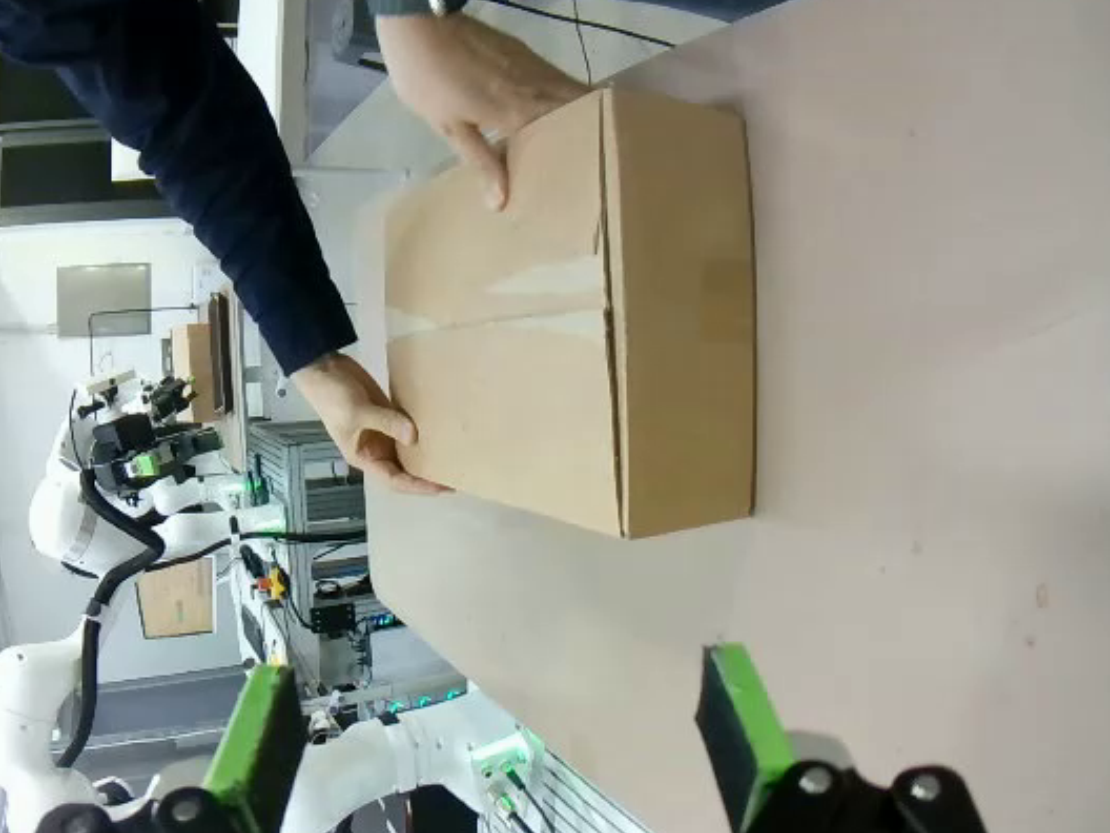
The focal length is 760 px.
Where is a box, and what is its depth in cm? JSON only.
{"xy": [568, 335], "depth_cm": 41.0}
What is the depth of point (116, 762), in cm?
477.7
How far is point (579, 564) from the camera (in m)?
0.633
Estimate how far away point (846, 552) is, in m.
0.382
